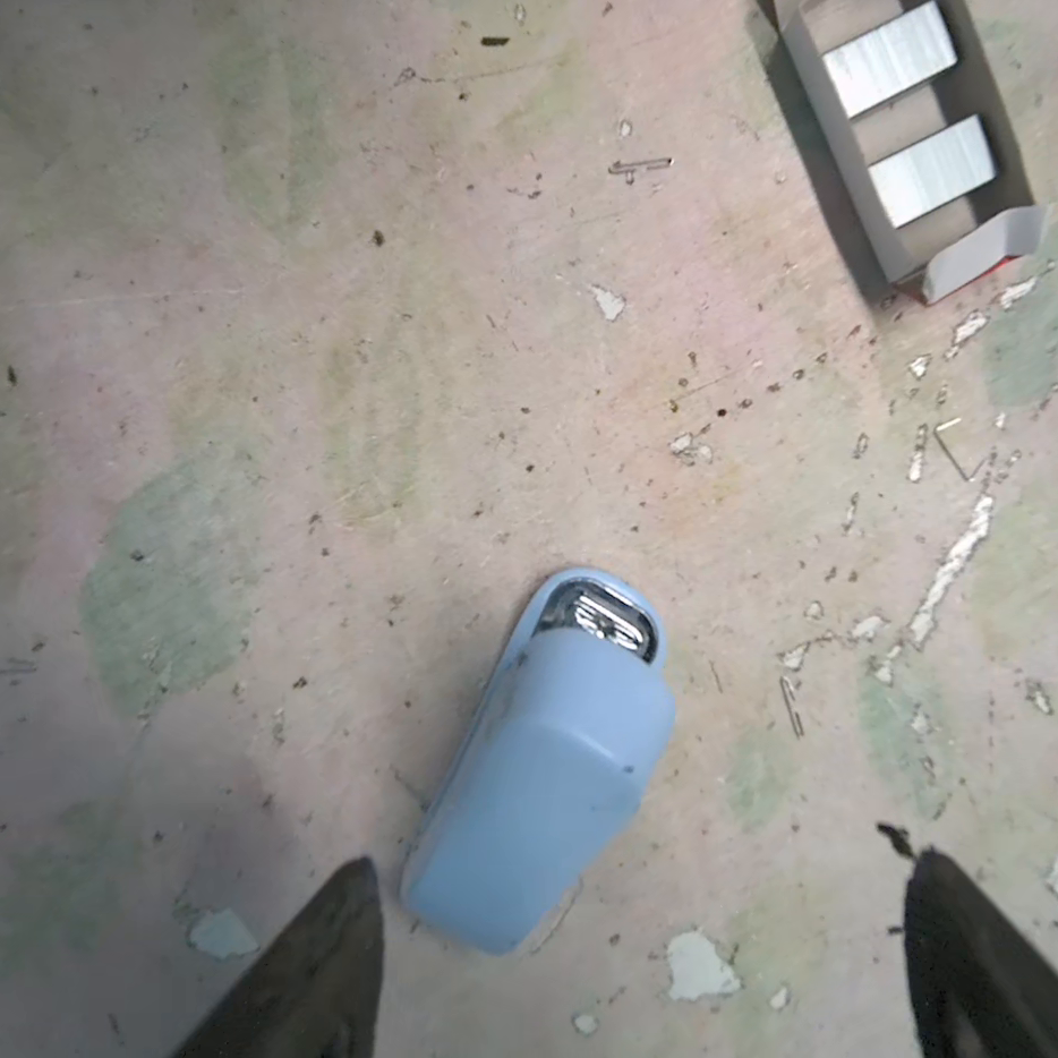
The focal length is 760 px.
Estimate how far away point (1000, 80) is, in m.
0.156
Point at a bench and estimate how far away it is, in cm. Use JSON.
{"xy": [53, 299], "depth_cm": 14.0}
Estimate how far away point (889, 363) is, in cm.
15.6
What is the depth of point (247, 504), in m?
0.145
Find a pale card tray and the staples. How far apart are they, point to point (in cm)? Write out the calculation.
Pale card tray: pixel (982, 259), depth ≈ 14.3 cm
Staples: pixel (886, 61), depth ≈ 14.7 cm
Gap in the image plane ≈ 4.1 cm
Depth gap = 14.7 − 14.3 = 0.4 cm
Total distance = √(gap in the image plane² + depth gap²) = √(4.1² + 0.4²) = 4.1 cm
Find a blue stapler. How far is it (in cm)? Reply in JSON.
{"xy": [540, 792], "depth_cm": 11.2}
